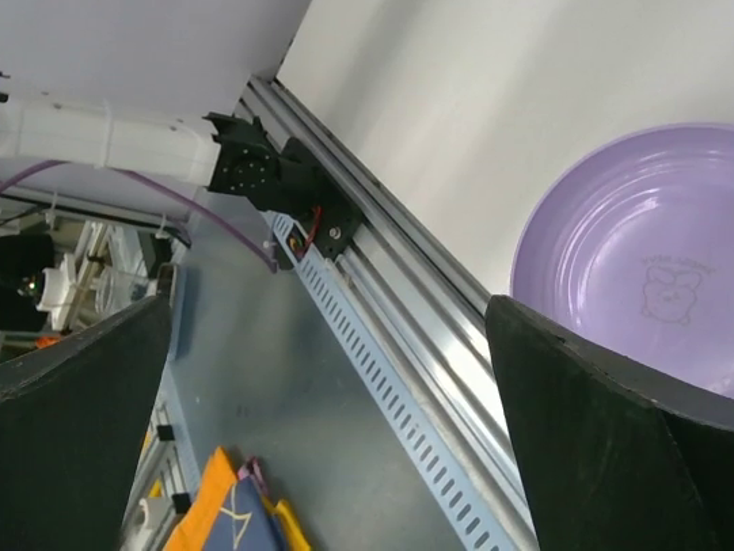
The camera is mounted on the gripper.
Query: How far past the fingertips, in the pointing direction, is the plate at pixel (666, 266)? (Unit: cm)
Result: About 11.3 centimetres along the axis.
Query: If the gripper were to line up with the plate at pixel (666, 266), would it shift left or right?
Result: Right, as far as I can tell.
